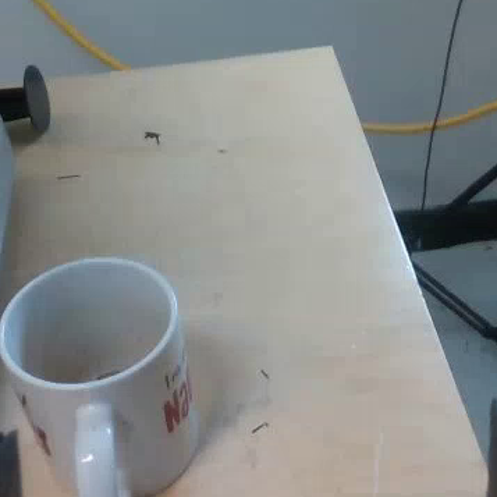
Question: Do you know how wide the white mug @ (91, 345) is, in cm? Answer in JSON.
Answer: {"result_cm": 7}

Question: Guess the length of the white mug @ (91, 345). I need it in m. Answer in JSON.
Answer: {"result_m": 0.12}

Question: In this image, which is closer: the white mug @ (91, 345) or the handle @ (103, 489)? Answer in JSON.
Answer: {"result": "handle"}

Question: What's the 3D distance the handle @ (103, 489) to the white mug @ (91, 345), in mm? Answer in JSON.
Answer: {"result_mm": 109}

